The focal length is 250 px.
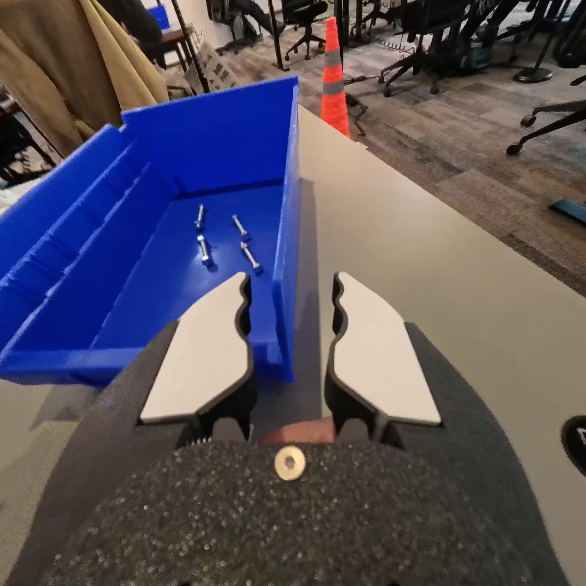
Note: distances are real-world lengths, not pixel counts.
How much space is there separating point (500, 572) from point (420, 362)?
0.045 meters

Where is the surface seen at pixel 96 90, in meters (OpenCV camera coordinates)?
(-0.934, -0.963, 1.169)

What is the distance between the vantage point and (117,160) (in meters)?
0.269

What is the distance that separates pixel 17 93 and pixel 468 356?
1.841 m

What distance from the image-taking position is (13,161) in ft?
6.699

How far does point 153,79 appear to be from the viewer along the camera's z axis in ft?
4.001

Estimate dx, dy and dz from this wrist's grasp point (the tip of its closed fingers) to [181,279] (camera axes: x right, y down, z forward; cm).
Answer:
(-11.5, -0.4, 11.1)

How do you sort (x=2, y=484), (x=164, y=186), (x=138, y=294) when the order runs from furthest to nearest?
1. (x=164, y=186)
2. (x=138, y=294)
3. (x=2, y=484)

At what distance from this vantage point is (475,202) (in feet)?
4.145

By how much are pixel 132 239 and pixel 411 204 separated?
309mm

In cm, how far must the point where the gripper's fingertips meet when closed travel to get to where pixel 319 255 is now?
10.5

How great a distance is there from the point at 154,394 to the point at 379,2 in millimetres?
5365

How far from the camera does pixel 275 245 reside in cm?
26.1

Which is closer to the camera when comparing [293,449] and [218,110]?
[293,449]

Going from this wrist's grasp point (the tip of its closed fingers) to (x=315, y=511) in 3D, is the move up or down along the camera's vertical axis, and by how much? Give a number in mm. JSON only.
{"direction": "down", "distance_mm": 48}

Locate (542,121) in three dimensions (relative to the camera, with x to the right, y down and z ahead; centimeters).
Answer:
(161.4, -110.9, 158.8)

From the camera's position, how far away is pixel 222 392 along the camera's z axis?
0.067 metres

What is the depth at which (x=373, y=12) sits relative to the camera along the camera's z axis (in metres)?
3.511

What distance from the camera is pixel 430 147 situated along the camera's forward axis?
64.47 inches

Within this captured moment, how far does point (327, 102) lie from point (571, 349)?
65.55 inches

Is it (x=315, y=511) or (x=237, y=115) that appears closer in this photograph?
(x=315, y=511)

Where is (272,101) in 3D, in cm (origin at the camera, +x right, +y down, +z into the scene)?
(-2.3, -21.0, 26.9)

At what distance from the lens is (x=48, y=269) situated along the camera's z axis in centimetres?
19.6

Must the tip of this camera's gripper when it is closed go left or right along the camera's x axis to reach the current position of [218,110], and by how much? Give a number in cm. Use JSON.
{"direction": "left", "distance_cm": 8.4}

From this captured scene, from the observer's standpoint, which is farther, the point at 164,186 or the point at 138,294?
the point at 164,186

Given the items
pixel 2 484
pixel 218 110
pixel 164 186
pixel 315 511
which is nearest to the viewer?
pixel 315 511

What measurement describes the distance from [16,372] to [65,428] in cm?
5.8
